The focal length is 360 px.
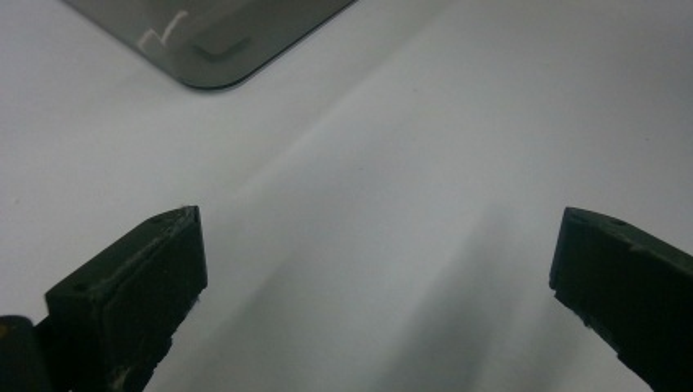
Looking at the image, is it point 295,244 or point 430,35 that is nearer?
point 295,244

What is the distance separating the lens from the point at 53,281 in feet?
0.38

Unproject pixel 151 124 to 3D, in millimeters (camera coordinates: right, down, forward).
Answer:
(-83, -30, 150)

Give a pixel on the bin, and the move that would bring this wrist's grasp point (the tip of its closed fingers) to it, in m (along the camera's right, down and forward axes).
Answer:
(214, 41), offset (-0.075, -0.084, 0.061)

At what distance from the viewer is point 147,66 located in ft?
0.55

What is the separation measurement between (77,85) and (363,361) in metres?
0.17

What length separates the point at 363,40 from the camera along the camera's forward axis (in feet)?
0.59

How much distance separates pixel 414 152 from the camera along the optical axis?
147 mm

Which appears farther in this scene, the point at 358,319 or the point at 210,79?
the point at 210,79

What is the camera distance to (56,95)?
0.16 m

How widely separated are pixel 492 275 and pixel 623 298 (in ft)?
0.17

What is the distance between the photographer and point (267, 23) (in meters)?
0.18

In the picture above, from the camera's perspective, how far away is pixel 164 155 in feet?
0.47

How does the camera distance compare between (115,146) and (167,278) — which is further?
(115,146)

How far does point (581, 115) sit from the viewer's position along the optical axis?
16.1cm

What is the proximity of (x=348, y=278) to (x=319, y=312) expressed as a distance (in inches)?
0.59

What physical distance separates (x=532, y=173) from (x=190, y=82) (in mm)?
154

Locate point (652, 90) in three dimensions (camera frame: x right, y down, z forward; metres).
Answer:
(0.149, -0.051, 0.171)
